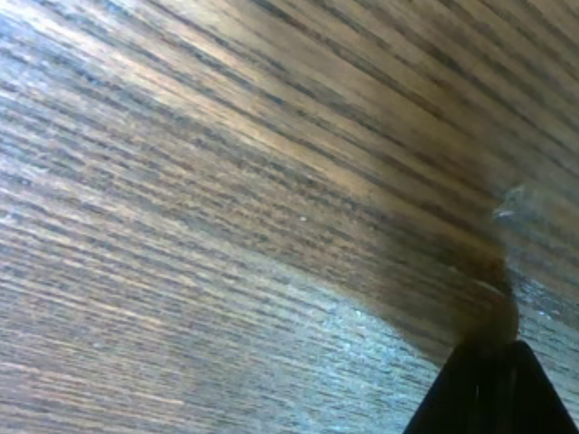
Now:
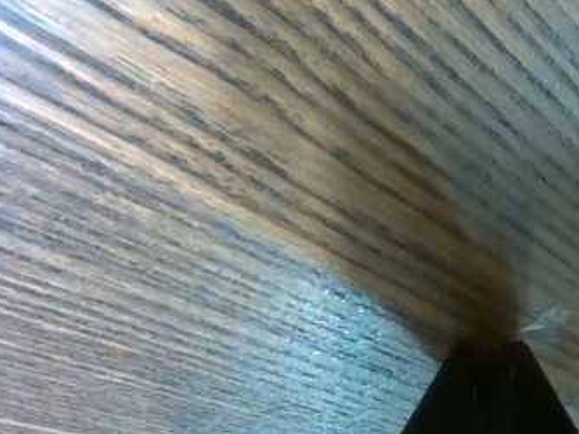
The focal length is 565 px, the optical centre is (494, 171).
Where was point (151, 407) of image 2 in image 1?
[38, 317]
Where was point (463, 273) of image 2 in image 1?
[394, 134]
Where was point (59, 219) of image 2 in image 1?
out of view
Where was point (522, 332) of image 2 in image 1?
[485, 219]
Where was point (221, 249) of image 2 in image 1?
[69, 96]
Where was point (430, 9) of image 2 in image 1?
out of view
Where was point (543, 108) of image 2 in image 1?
out of view
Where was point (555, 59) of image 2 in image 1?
out of view
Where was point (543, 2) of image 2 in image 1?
out of view
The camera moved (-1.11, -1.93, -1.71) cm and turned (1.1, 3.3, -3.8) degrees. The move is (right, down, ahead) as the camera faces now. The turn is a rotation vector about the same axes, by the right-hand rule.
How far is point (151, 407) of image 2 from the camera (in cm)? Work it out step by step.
In image 1: (38, 317)
Lens distortion: too large to triangulate
Estimated depth ≈ 8.3 cm
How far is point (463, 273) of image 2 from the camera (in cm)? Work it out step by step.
In image 1: (394, 134)
Lens distortion: small
Corrected for the turn = (394, 134) rotated by (-1.1, -3.3, 3.8) degrees = (363, 137)
Parallax in y = 137 - 273 = -136 px
Pixels from centre = 137 - 171 = -34 px
Depth = (focal length · move down - pixels from centre · move ahead) / parallax = (565 · (-1.93) - (-34) · (-1.71)) / (-136) = (-1090.45 - 58.14) / (-136) = -1148.59 / (-136) = 8.4 cm
